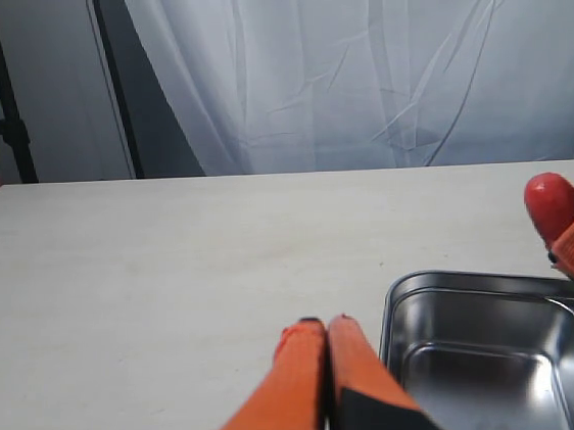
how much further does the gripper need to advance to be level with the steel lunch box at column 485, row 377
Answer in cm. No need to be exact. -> 21
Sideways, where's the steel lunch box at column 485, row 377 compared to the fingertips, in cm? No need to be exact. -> right: 12
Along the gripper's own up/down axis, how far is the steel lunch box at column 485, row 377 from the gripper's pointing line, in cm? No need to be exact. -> down: 16
